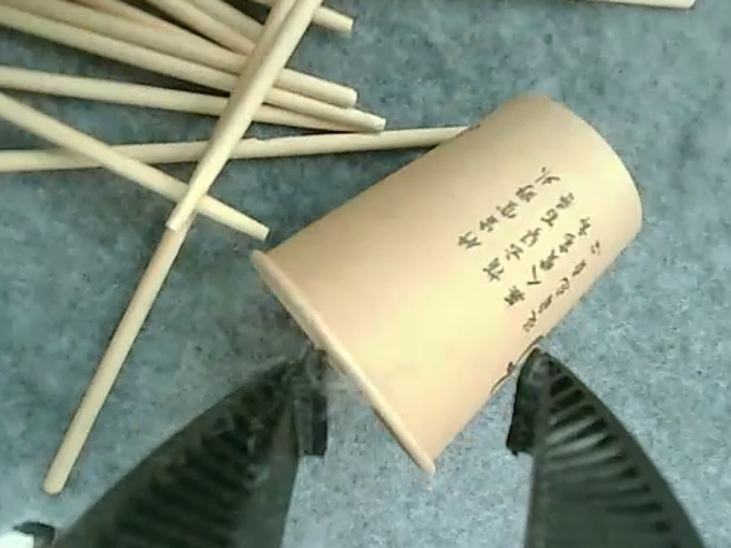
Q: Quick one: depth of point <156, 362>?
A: Around 20.6 centimeters
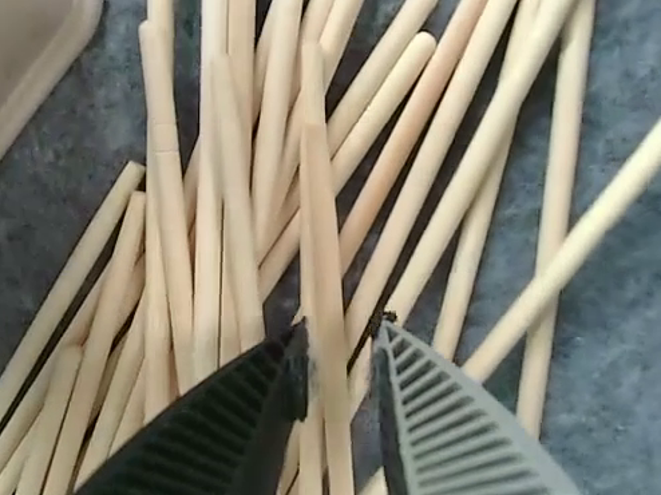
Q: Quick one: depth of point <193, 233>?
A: Around 13.3 centimeters
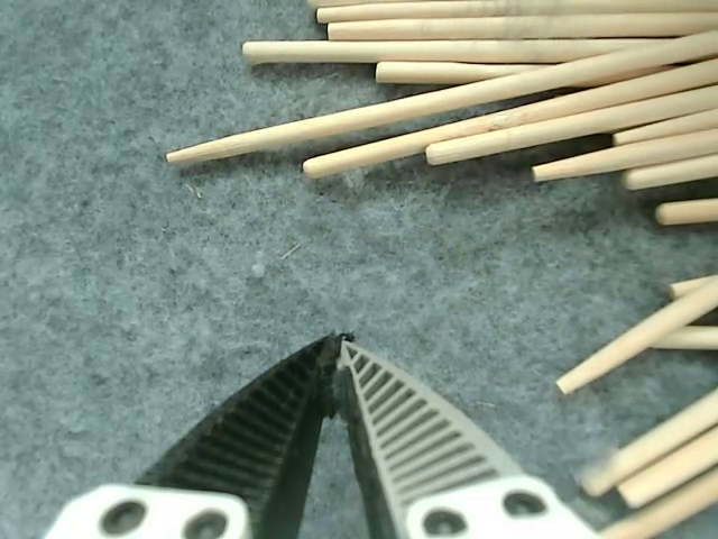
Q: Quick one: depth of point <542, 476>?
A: Around 12.6 centimeters
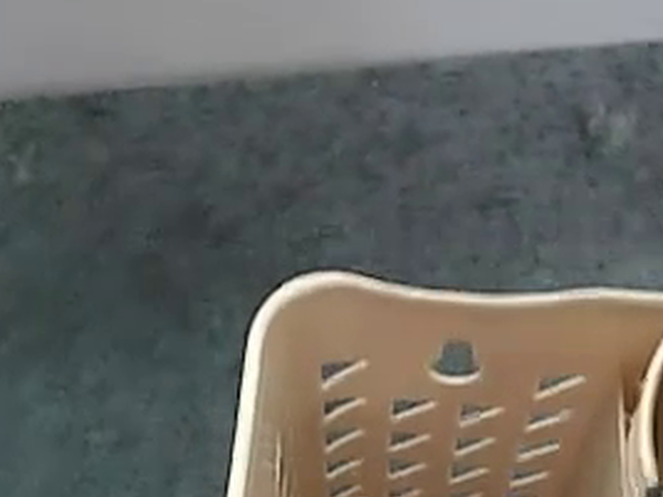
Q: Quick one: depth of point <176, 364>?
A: Around 38.6 centimeters
